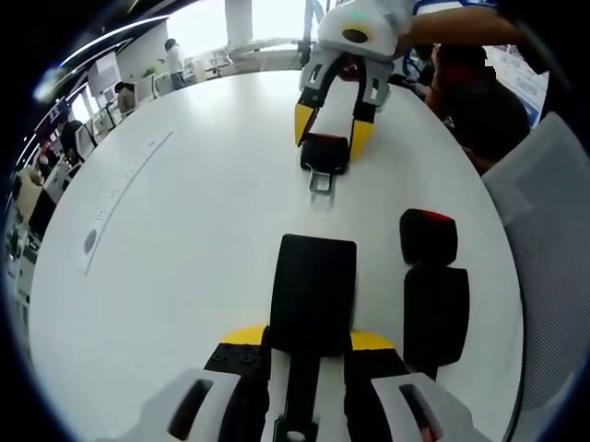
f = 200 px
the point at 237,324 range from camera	12.4 cm
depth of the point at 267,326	10.0 cm
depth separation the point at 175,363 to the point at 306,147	8.5 cm
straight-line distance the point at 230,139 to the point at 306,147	12.2 cm
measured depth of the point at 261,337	8.8 cm
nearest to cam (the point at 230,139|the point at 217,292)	The point at 217,292
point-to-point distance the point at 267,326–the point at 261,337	1.2 cm
